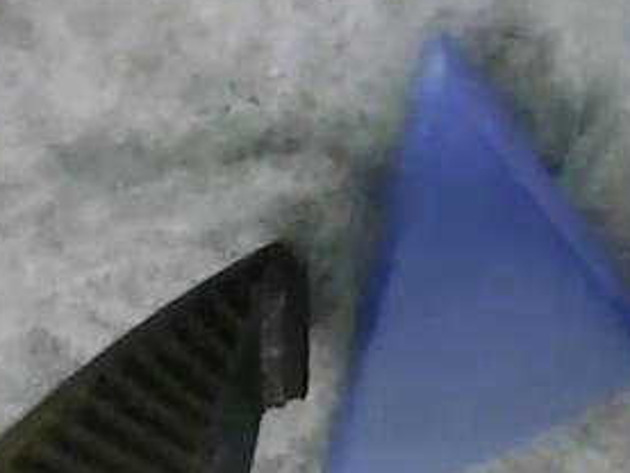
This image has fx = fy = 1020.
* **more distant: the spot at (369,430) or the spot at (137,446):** spot at (369,430)
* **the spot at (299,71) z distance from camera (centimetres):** 11
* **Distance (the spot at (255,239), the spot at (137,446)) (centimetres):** 3
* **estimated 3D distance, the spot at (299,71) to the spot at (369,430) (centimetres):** 4
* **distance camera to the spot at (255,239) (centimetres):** 12
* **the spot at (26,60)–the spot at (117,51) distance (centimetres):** 1
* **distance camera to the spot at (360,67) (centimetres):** 11
